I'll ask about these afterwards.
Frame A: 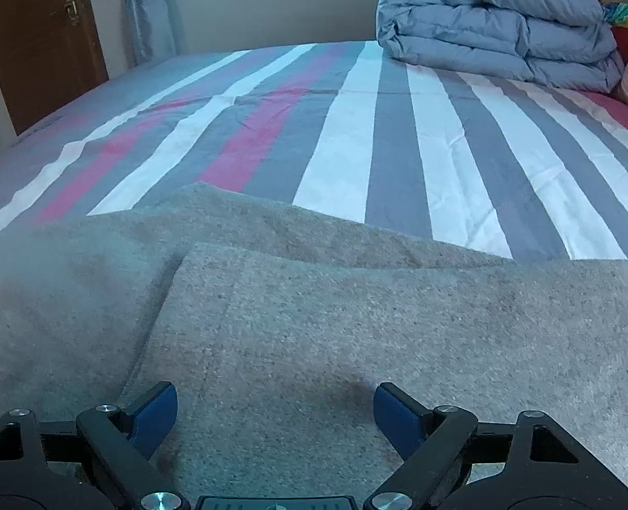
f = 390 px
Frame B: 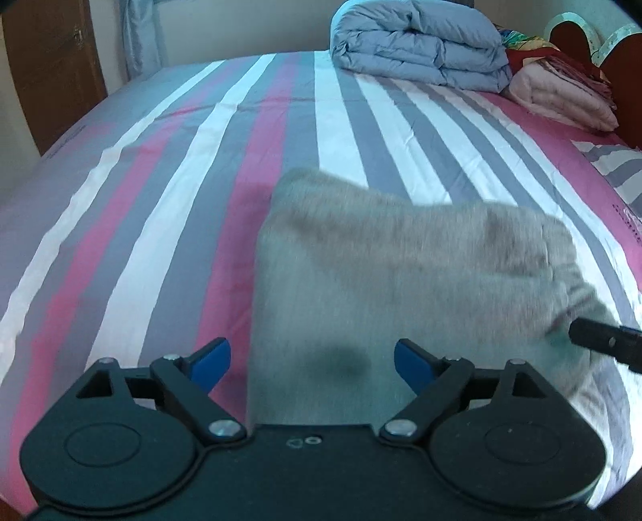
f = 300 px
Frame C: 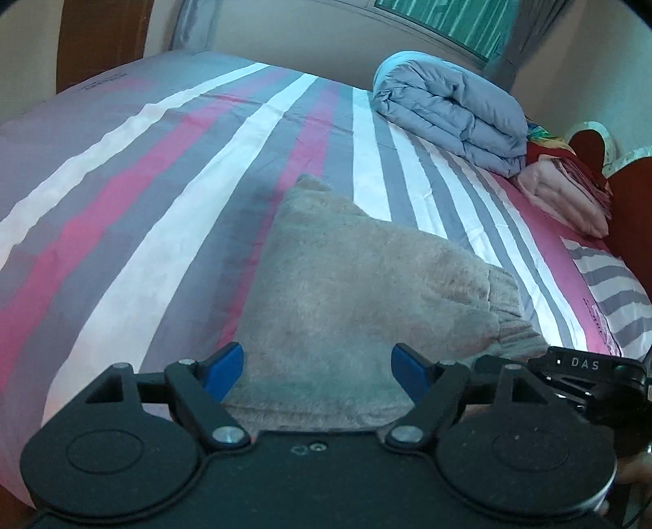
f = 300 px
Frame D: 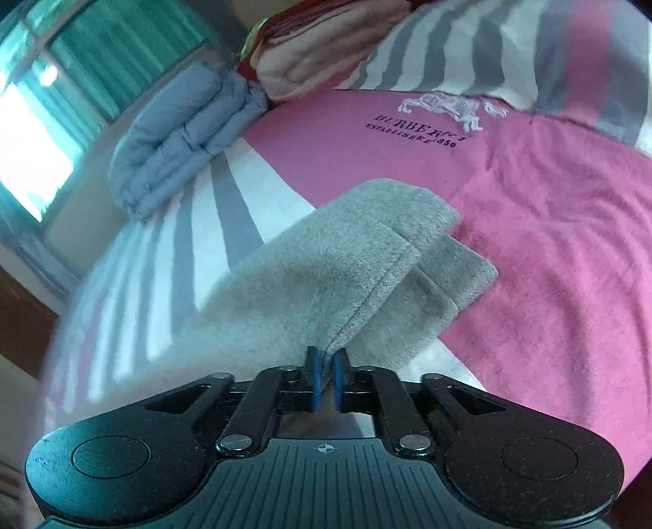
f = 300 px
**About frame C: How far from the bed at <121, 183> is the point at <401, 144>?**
57.2 cm

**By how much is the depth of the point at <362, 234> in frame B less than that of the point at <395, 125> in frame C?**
53.8 cm

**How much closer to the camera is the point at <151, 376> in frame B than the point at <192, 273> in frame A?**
9.8 cm

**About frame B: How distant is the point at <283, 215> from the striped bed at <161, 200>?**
20.0 cm

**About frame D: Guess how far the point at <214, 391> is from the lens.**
7.8 cm

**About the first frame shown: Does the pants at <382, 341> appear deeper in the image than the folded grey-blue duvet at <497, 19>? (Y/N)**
N

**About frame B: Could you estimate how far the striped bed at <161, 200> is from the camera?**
32.1 cm

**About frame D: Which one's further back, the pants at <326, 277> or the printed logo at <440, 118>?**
the printed logo

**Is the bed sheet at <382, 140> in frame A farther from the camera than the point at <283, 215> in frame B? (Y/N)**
Y

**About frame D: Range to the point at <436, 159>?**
24.6 cm

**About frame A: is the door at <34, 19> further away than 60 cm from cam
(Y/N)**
Y

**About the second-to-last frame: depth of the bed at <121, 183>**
27.3 cm

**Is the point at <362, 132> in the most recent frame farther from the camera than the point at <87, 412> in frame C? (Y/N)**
Y

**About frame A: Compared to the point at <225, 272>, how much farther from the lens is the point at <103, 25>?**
123.7 cm

